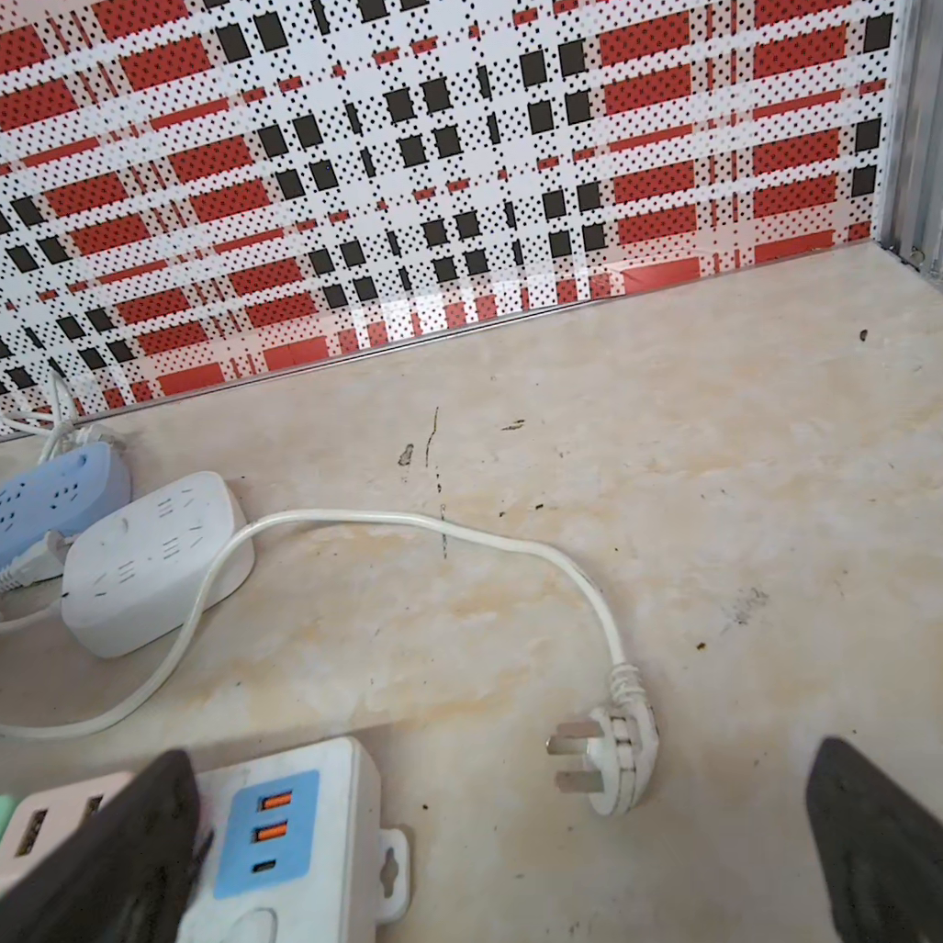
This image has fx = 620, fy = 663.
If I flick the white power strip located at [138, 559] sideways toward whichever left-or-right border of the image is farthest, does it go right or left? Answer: Right.
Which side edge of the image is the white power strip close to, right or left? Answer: Left.
